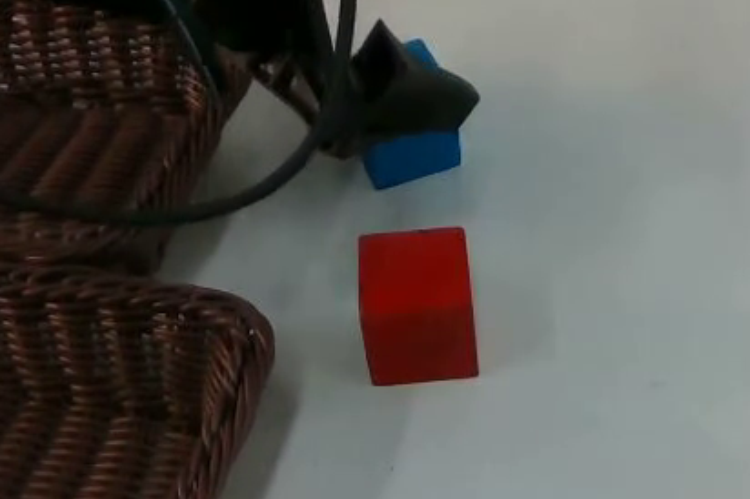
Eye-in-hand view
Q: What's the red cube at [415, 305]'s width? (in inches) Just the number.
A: 1.9
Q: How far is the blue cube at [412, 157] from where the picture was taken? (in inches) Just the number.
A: 22.6
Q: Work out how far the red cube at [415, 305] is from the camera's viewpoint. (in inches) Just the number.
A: 18.2
